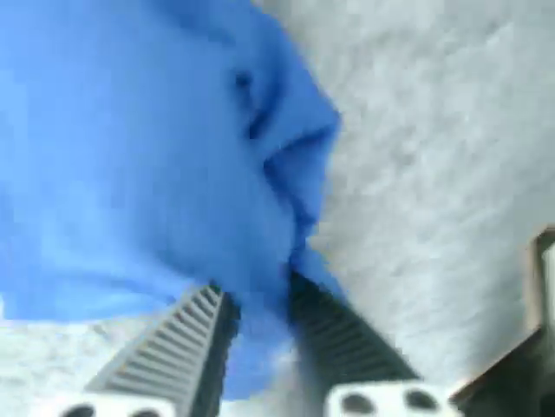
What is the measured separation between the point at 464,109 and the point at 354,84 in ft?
0.189

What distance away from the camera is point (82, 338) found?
24.1 centimetres

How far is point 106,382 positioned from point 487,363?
0.249 meters

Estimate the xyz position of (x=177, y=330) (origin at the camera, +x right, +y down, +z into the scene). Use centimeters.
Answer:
(-2.4, 2.9, 9.5)

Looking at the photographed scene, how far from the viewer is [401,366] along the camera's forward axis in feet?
0.277

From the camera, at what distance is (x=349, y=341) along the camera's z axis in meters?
0.095

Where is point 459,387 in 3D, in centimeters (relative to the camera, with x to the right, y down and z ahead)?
(11.9, 11.6, 25.6)

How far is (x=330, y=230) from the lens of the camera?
221mm

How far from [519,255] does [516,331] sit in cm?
5.2

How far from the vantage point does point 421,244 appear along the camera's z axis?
0.223m

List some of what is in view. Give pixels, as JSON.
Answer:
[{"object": "blue shirt", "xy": [148, 156]}]

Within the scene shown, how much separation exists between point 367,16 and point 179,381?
0.174 metres

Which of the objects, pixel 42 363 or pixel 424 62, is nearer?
pixel 424 62

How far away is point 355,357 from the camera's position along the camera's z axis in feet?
0.292

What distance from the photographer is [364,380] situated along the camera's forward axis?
0.082m

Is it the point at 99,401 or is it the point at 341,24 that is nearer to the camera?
the point at 99,401

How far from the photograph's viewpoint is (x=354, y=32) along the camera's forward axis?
0.187 metres
